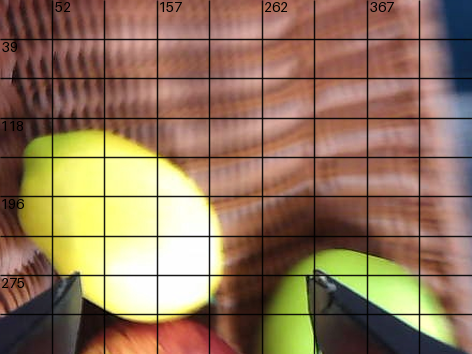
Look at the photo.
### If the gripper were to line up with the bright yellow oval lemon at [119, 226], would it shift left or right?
left

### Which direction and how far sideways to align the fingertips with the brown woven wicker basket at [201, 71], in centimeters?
right by 0.1 centimeters

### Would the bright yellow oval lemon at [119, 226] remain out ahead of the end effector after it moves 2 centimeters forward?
yep

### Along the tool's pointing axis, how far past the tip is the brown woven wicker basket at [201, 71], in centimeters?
approximately 12.2 centimeters

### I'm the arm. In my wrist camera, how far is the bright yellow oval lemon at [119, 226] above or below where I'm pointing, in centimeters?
up by 0.4 centimeters

